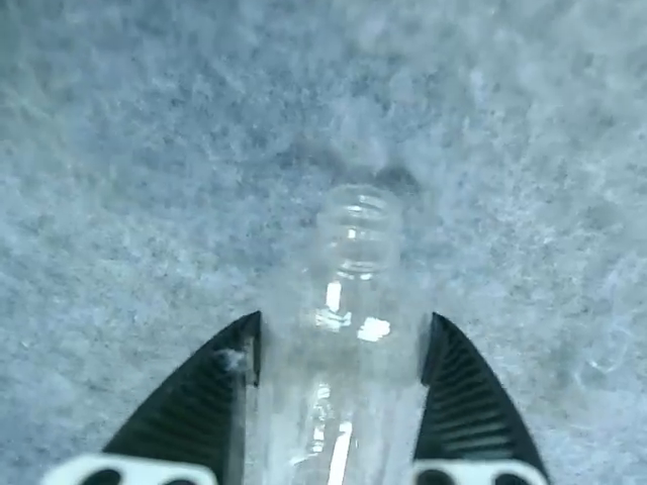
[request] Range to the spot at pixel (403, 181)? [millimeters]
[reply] The depth is 115 millimeters.
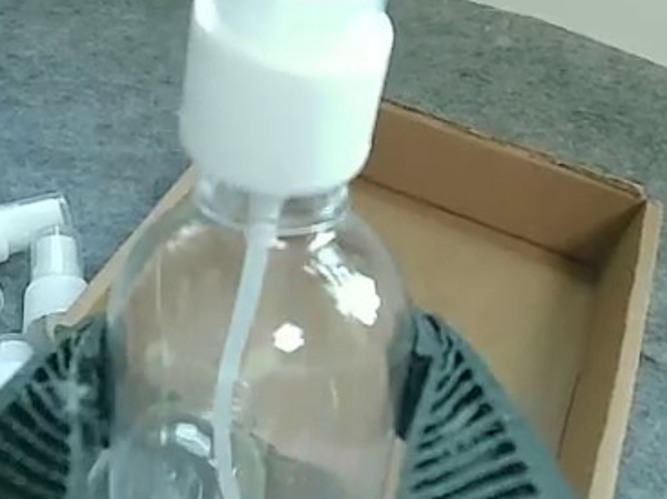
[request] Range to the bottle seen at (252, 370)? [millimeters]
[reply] The depth is 105 millimeters.
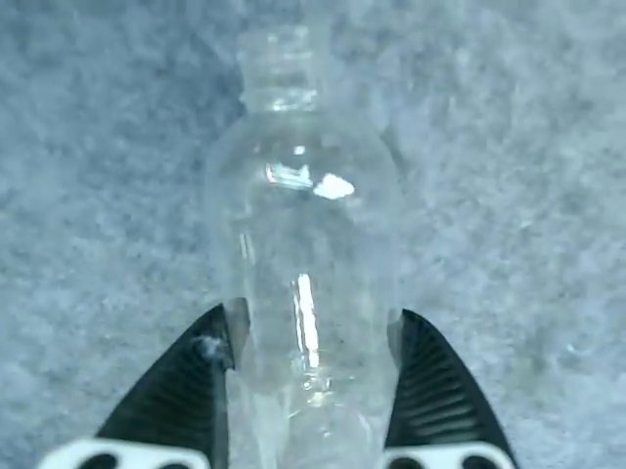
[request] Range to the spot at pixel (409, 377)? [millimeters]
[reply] The depth is 94 millimeters.
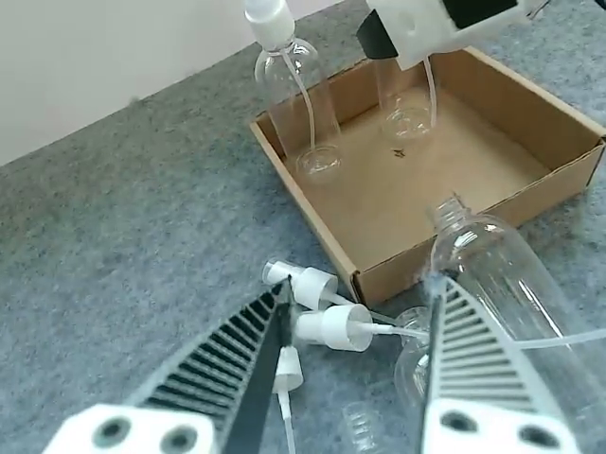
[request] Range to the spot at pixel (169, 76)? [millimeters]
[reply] The depth is 441 millimeters.
